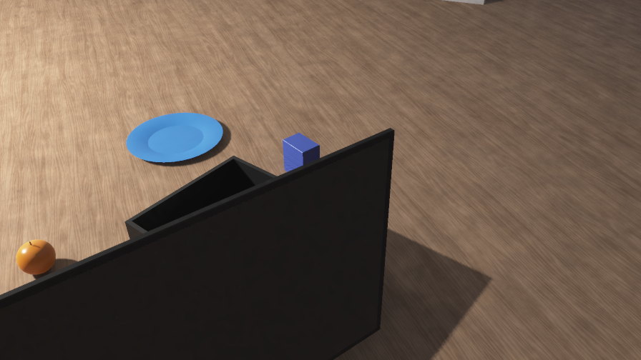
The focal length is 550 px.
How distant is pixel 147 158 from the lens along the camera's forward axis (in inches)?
58.10

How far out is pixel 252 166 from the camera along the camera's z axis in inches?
49.29

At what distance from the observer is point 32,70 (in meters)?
1.975

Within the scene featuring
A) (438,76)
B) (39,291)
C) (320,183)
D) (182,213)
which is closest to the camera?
(39,291)

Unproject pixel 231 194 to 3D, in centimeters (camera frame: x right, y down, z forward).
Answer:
(-21.2, 3.5, 132.1)

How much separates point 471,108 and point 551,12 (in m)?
0.989

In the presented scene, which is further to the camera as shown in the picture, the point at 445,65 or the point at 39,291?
the point at 445,65

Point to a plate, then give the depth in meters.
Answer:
(174, 137), 1.582 meters

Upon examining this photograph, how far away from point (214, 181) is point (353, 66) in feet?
2.916

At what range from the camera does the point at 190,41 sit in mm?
2169

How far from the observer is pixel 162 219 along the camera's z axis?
1.171m

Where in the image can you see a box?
(299, 151)

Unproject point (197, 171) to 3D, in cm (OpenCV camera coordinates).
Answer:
(-32.2, -2.1, 144.9)

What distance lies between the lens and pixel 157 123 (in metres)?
1.632

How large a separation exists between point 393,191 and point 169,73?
0.992 metres

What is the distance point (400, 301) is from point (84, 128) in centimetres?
109.3

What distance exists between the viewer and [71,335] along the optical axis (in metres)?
0.535

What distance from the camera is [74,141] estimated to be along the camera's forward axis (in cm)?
158.2

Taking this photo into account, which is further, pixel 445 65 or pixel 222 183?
pixel 445 65
